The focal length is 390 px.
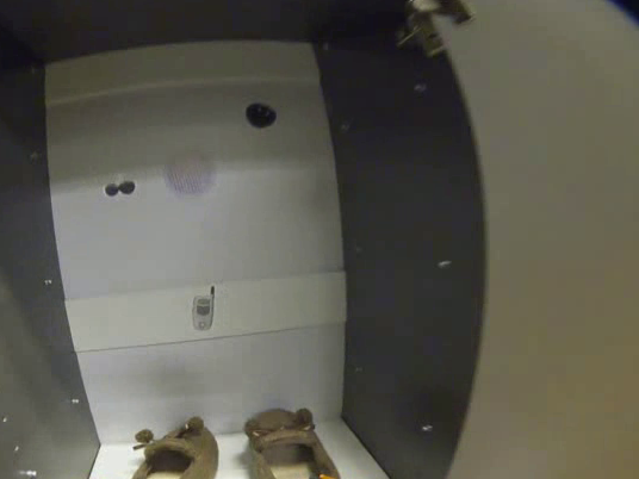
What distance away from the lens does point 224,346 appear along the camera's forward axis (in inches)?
17.54

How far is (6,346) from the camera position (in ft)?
0.732

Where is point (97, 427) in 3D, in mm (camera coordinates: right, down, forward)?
(-284, 277, 392)

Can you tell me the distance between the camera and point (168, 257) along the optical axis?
0.427 meters

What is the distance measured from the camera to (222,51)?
0.453 metres

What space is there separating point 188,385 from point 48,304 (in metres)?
0.211

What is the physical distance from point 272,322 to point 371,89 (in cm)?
32.5

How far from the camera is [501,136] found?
0.214m

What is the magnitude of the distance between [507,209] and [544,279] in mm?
52

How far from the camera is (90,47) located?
0.377 meters

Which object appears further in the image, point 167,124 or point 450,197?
point 167,124

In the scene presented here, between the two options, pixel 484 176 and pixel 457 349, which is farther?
pixel 457 349

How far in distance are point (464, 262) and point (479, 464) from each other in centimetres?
16.4

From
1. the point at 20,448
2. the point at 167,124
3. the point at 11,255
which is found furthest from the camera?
the point at 167,124

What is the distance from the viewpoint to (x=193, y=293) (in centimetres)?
43.5

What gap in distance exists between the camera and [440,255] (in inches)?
11.66

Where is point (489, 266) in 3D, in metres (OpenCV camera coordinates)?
(0.112, 0.014, 0.240)
